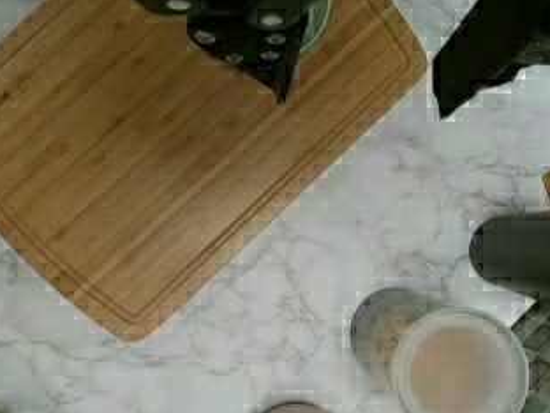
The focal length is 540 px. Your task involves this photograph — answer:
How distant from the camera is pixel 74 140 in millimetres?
509

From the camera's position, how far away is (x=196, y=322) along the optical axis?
53.2 centimetres

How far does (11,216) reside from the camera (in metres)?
0.502

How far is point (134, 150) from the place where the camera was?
513 millimetres

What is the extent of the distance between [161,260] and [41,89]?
0.198 meters

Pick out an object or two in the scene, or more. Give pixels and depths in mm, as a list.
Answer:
- green bowl (321, 22): 482 mm
- cutting board (168, 154): 516 mm

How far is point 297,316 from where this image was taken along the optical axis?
540 mm

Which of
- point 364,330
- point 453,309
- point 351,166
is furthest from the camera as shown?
point 351,166

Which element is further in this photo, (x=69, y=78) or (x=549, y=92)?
(x=549, y=92)

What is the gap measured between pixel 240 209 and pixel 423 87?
22.2 centimetres

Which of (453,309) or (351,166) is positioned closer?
(453,309)

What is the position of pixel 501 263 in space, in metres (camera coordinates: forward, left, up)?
(0.496, -0.203, -0.051)

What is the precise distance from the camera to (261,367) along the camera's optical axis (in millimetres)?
537

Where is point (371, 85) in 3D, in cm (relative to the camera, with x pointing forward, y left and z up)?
(54.0, -9.5, 11.9)

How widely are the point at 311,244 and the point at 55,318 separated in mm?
258

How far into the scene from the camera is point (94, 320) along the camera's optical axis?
1.713 ft

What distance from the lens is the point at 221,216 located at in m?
0.522

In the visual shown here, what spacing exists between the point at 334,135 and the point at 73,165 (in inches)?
9.92
